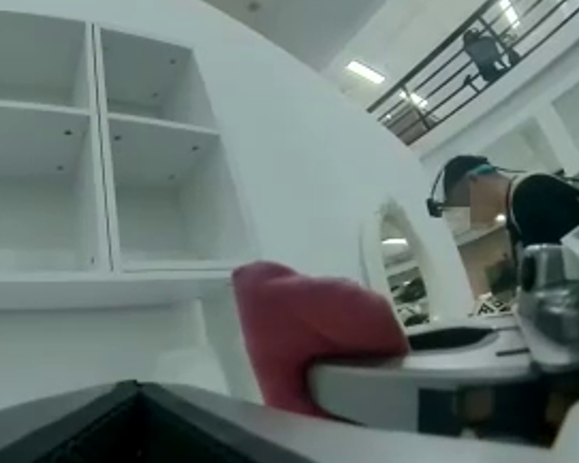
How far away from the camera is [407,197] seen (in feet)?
6.285

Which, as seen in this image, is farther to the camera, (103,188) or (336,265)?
(336,265)

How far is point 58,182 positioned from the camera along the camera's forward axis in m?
0.619

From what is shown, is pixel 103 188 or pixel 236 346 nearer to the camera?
pixel 103 188

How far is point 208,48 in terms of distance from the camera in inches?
52.02

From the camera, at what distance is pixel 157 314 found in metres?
0.699

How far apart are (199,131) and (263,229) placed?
439 mm

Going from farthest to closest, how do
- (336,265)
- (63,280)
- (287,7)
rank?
1. (287,7)
2. (336,265)
3. (63,280)

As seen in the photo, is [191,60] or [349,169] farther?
[349,169]

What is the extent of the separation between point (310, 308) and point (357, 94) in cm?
620.5

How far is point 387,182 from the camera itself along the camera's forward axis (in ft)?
5.959

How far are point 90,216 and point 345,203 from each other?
1.109m

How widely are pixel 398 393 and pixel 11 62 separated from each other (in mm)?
974

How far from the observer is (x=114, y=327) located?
2.015 feet

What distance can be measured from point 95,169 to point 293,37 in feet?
18.023

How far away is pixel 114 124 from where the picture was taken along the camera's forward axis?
538mm

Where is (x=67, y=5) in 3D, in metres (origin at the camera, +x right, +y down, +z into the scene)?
(-0.776, -0.933, 0.897)

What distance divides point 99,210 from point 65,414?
0.446 m

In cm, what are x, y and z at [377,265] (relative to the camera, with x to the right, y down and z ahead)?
(33.1, 12.6, 131.3)

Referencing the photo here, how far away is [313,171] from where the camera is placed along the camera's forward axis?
1365 millimetres

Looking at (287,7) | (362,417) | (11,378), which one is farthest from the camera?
(287,7)

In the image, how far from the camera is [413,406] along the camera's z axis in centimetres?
12.7

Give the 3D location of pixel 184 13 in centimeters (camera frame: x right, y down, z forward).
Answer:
(-42.2, -108.8, 136.9)
